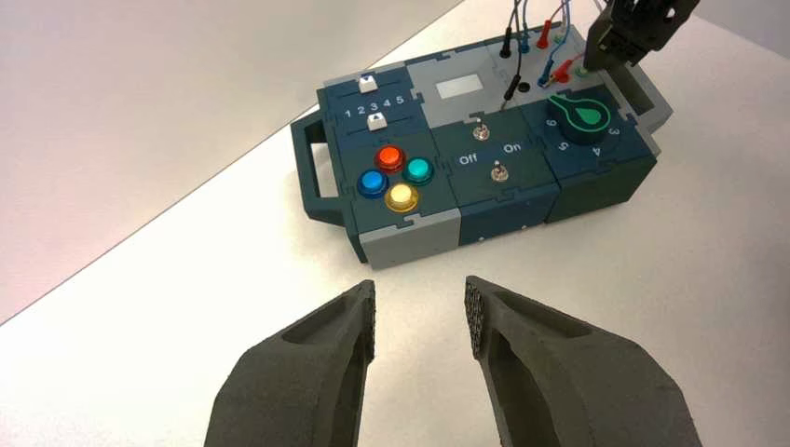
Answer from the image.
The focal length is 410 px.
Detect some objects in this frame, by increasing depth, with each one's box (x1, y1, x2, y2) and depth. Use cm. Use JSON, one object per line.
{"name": "dark control panel box", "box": [292, 37, 672, 268], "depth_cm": 41.8}
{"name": "black plastic part", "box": [291, 111, 344, 226], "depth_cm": 45.4}

